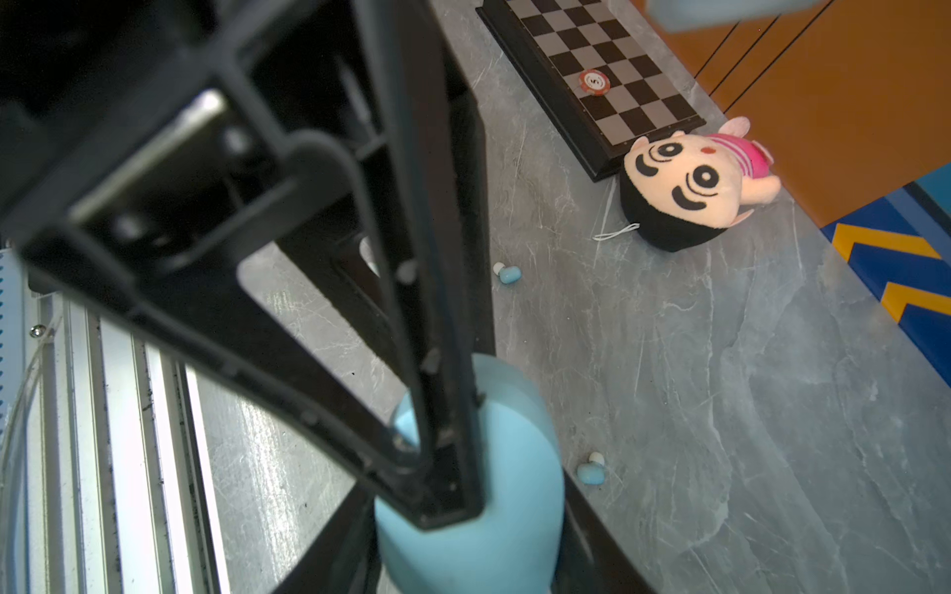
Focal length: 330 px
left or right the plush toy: Right.
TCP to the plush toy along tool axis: 24.9 cm.
